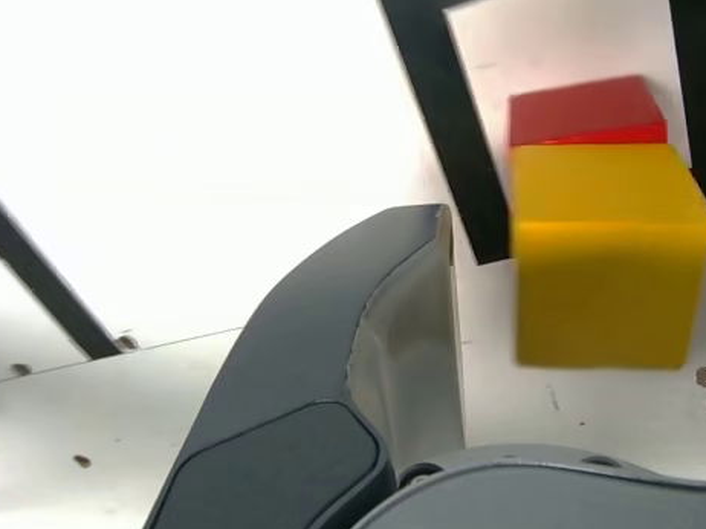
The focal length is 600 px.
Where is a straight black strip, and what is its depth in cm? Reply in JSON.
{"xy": [20, 259], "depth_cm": 24.4}
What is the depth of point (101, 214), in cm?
22.8
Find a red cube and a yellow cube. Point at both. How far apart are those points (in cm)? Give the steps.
Red cube: at (586, 112), depth ≈ 16.4 cm
Yellow cube: at (608, 259), depth ≈ 12.0 cm
Offset across the image ≈ 4.1 cm
Depth offset = 16.4 - 12.0 = 4.4 cm
Distance = √(offset across the image² + depth offset²) = √(4.1² + 4.4²) = 6.0 cm
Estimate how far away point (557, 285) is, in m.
0.125
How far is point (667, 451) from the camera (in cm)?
27.0
